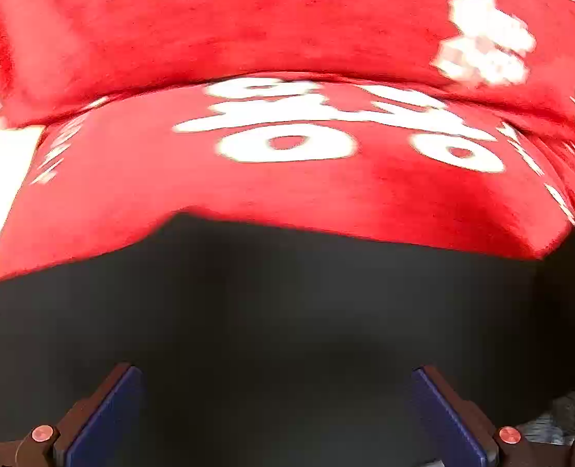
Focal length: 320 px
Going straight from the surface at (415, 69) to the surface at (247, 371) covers 425 millimeters.
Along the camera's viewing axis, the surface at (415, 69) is 380 millimeters out.
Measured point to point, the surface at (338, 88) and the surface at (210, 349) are 356 millimeters apart.
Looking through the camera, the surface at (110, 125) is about 328 millimeters away.
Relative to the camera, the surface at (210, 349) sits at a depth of 167 millimeters.
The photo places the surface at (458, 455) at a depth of 64 millimeters.
